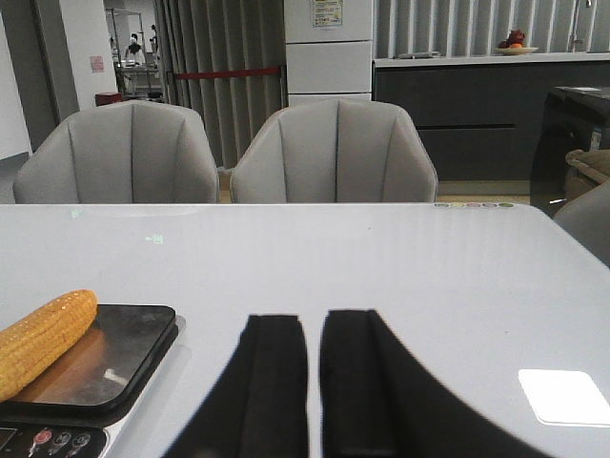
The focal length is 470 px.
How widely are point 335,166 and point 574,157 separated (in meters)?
0.871

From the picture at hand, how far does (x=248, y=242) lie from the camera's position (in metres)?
0.720

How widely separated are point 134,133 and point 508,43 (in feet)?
8.855

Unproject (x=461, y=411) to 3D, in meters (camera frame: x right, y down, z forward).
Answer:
(0.026, 0.031, 0.076)

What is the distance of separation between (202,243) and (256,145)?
0.458 meters

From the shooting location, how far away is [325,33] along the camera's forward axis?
2.978 meters

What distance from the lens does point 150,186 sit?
1.199 meters

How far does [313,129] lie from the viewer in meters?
1.162

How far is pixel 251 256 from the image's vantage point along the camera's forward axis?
26.37 inches

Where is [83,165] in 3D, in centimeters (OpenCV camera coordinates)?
(-54.7, -13.1, 118.0)

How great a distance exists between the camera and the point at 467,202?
858 mm

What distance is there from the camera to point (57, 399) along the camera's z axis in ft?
1.154

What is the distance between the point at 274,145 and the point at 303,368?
1.070m

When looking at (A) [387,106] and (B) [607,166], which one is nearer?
(A) [387,106]

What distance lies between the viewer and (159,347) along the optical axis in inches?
16.24

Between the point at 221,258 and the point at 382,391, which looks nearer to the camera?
the point at 382,391

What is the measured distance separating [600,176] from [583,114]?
401 millimetres

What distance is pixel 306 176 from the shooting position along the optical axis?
3.801ft

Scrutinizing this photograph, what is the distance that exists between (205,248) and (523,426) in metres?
0.479

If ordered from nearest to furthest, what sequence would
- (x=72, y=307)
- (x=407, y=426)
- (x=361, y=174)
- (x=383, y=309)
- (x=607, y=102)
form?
(x=407, y=426), (x=72, y=307), (x=383, y=309), (x=361, y=174), (x=607, y=102)

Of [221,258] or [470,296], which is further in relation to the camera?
[221,258]

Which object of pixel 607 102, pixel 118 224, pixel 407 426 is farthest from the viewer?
pixel 607 102

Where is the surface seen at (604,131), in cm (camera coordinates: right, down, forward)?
(97.8, -28.0, 153.1)
